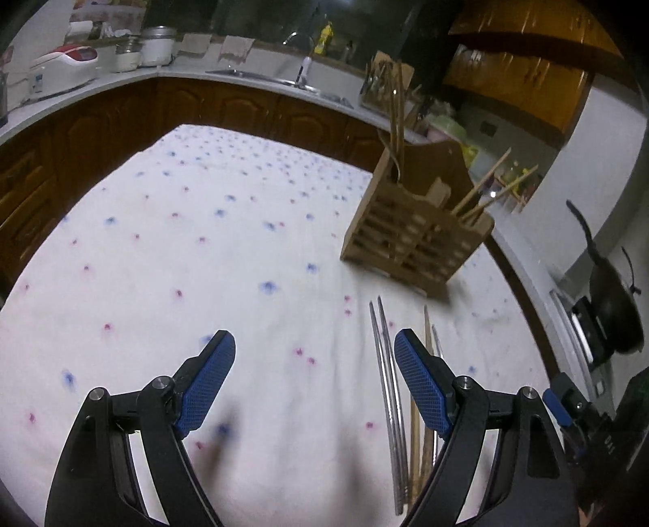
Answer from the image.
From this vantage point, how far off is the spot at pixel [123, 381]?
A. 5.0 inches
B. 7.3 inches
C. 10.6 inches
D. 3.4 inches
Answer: A
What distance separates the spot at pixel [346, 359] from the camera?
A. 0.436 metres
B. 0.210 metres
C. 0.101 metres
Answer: B
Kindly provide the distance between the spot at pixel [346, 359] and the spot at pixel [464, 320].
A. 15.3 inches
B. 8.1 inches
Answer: B
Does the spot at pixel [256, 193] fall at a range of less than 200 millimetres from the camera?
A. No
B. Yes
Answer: A
